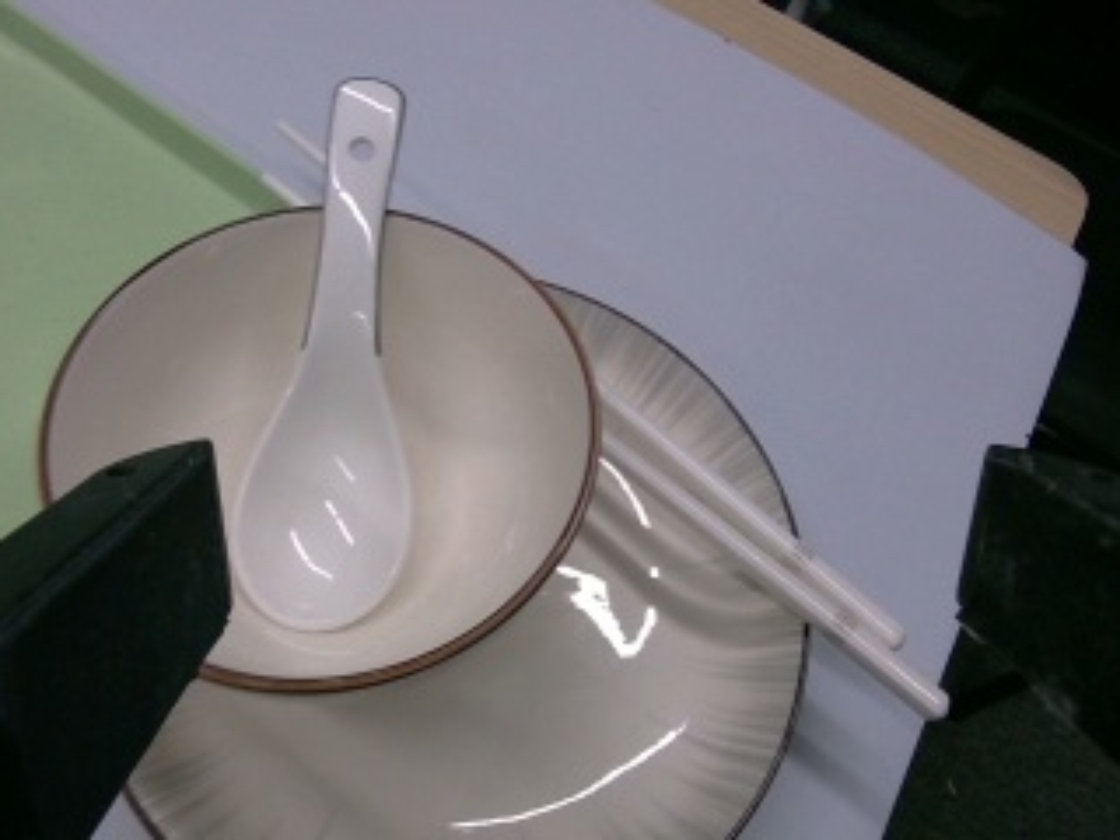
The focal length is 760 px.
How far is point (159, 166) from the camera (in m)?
0.28
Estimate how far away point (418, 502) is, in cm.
21.0
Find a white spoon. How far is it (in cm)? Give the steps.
Position in the image: (320, 540)
Endpoints: (305, 629), (395, 91)
Size in pixels = sqrt((395 - 305)^2 + (629 - 91)^2) = 545 px
True size: about 13.4 cm
Depth = focal length * true size / size in pixels = 760 * 13.4 / 545 = 18.7 cm
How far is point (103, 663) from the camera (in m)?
0.06
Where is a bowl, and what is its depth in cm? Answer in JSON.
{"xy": [180, 358], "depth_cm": 18.3}
